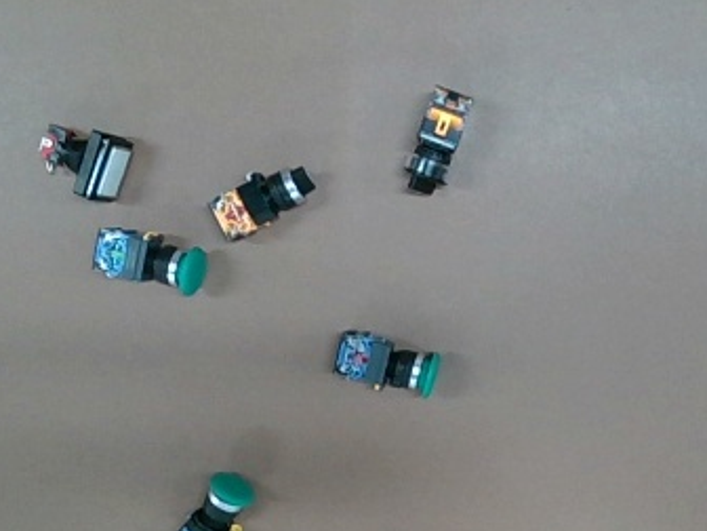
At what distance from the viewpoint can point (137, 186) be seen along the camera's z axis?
673 mm

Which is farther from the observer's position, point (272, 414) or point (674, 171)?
point (272, 414)

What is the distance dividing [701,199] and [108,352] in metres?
0.490

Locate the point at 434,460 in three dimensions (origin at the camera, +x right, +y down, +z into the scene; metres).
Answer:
(0.066, 0.160, 0.657)

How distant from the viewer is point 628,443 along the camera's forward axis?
0.633 m

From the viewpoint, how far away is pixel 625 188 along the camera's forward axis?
619mm

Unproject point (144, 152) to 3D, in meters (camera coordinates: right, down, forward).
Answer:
(-0.161, -0.086, 0.671)

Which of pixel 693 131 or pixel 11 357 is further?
pixel 11 357

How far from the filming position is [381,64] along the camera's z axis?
0.639m

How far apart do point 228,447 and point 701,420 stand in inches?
15.34

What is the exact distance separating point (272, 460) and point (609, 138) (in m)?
0.374

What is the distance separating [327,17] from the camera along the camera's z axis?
25.30 inches

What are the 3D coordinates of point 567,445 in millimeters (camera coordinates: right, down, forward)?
(174, 147, 641)

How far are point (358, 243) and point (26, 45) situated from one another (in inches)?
11.63

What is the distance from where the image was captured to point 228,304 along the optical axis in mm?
671

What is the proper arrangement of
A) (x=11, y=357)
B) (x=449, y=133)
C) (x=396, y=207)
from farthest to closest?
(x=11, y=357) → (x=396, y=207) → (x=449, y=133)

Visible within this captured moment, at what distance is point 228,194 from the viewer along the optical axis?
0.637 m

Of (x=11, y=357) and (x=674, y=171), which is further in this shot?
(x=11, y=357)

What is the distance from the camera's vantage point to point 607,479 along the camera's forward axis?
638mm

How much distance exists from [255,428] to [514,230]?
10.45 inches

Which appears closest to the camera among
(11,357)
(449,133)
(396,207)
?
(449,133)

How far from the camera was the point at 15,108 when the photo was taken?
68.2 cm

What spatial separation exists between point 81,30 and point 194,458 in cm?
34.6
